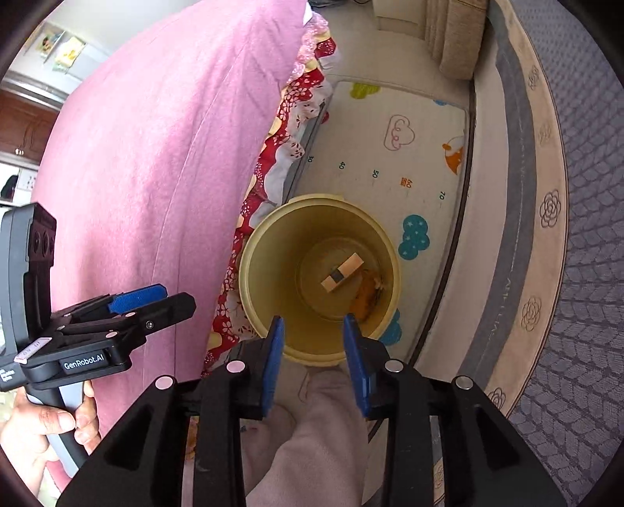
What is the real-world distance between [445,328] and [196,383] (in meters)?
0.52

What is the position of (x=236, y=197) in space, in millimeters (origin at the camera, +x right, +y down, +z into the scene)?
(-122, -106, 373)

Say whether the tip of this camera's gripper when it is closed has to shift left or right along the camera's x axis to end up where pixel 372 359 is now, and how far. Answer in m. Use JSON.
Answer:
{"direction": "right", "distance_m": 0.023}

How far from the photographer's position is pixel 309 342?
465 millimetres

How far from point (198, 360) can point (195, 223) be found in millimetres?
272

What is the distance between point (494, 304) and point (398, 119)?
64.4 centimetres

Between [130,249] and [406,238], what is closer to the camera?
[130,249]

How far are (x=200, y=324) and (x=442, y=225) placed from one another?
24.93 inches

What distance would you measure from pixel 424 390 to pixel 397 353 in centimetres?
61.8

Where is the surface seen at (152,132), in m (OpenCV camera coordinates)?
(-0.196, -0.160, 0.217)

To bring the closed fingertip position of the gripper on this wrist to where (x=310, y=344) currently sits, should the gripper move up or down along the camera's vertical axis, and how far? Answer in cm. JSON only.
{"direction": "down", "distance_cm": 12.7}

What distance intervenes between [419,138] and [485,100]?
25.6 cm

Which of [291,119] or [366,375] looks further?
[291,119]

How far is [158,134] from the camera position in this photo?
0.22 m

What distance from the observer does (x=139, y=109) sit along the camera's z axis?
0.21m

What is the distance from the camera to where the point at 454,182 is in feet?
1.89

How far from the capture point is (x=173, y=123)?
22.6cm

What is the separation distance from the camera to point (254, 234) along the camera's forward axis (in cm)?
43.2

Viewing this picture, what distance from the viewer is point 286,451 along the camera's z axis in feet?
1.01

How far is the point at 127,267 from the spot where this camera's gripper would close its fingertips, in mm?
259

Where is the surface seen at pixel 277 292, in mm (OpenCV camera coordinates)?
(-78, 71, 550)

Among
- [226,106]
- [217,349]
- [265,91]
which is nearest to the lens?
[226,106]

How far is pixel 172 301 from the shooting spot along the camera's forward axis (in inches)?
5.69

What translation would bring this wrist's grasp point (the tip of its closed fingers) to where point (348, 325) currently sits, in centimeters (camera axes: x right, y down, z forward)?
(1.7, -0.6, -1.7)

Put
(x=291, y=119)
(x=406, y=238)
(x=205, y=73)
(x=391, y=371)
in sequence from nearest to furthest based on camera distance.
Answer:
(x=391, y=371)
(x=205, y=73)
(x=291, y=119)
(x=406, y=238)

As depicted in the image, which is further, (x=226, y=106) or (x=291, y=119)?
(x=291, y=119)

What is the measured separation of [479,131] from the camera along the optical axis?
0.47m
